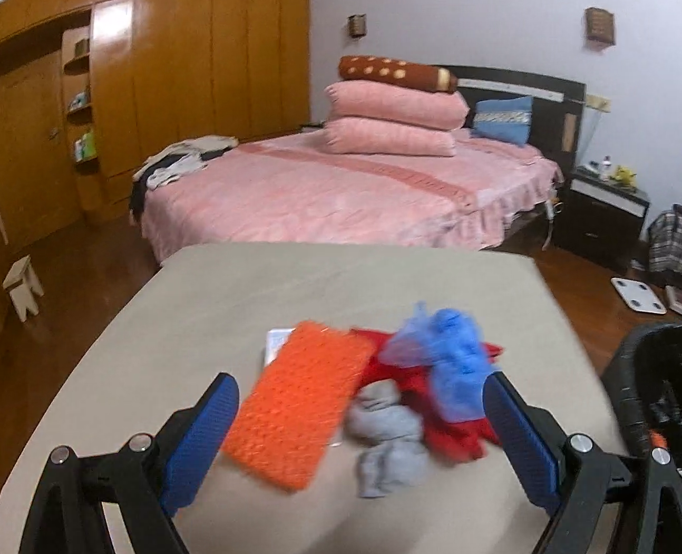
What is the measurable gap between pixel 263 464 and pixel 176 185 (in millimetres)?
1223

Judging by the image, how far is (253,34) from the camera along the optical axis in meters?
2.511

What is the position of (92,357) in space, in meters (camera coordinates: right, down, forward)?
(-0.296, 0.089, 0.291)

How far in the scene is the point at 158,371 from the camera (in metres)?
0.280

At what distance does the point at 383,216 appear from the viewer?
2.462ft

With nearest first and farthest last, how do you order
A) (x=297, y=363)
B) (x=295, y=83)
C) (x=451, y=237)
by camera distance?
(x=297, y=363)
(x=451, y=237)
(x=295, y=83)

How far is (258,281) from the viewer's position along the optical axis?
415mm

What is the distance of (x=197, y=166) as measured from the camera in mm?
1339

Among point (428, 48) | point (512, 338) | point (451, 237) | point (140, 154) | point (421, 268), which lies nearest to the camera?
point (512, 338)

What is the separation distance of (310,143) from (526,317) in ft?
5.441

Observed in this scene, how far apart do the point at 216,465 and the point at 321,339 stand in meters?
0.130

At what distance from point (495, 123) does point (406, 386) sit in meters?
2.003

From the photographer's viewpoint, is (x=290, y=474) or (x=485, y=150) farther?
(x=485, y=150)

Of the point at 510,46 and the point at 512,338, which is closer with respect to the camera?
the point at 512,338

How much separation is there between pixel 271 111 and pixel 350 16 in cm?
130.2

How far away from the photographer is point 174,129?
2.485 meters

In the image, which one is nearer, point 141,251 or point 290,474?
point 290,474

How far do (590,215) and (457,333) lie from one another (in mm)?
1752

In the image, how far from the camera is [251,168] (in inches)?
47.61

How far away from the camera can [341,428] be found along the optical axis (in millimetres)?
230

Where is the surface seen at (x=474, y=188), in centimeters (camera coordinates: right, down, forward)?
(44.2, -30.1, 99.4)

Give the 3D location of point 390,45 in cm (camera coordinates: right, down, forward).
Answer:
(39.2, -204.2, 229.0)

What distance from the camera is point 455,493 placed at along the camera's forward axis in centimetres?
17.6
